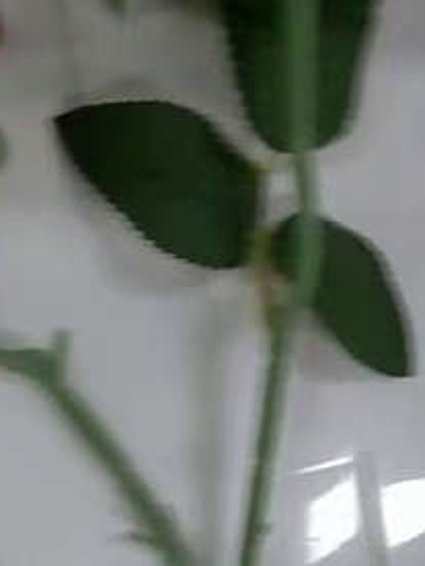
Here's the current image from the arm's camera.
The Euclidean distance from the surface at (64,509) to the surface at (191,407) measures 4.6cm.
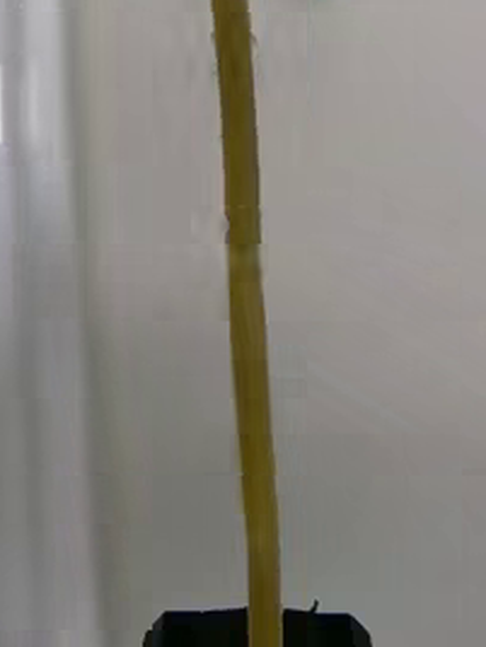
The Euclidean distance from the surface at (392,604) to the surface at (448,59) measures 23.5cm.
